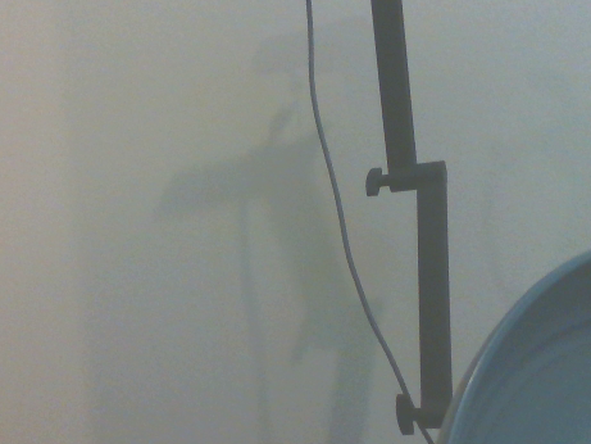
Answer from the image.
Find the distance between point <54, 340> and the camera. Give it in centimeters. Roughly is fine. 103 centimeters or so.
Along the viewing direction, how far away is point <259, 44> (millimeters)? 912 millimeters from the camera.
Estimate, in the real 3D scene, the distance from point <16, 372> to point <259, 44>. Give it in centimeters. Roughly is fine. 56 centimeters or so.
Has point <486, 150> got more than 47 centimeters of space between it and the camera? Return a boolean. True
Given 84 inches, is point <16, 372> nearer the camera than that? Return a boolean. True
